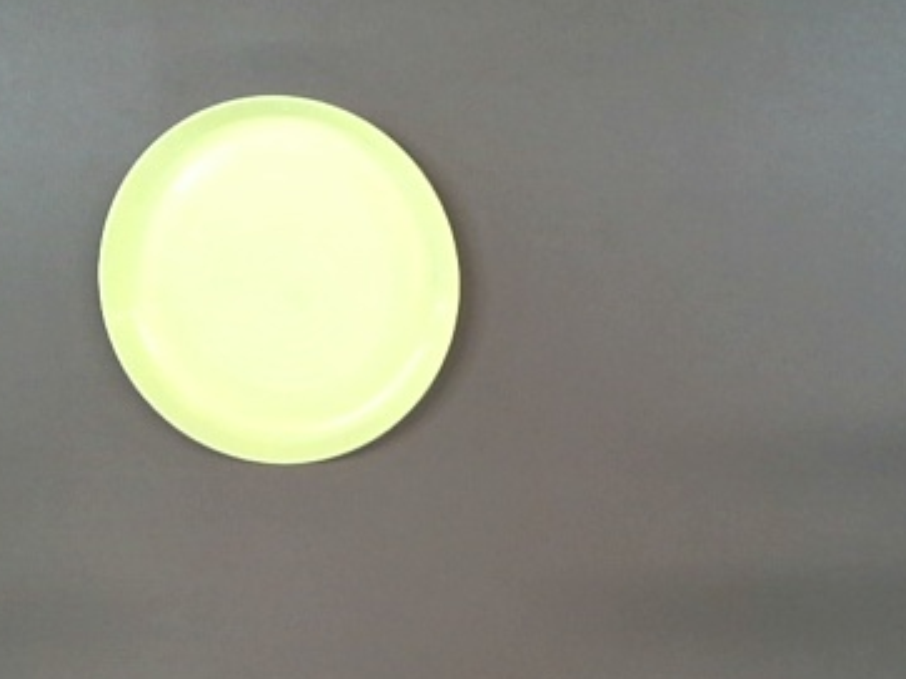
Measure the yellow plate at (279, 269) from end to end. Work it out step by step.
Real span ≈ 18.4 cm
Opposite edges: (280, 96), (280, 462)
Span in the image = 462 − 96 = 366 px
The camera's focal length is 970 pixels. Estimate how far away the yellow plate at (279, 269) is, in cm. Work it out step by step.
Distance from the camera = focal length × real span ÷ span in the image = 970 × 18.4 ÷ 366 = 48.8 cm
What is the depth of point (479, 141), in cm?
48.5
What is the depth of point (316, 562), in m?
0.541
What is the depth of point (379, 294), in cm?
50.1
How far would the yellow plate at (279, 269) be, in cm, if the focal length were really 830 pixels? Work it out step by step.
Distance from the camera = focal length × real span ÷ span in the image = 830 × 18.4 ÷ 366 = 41.7 cm
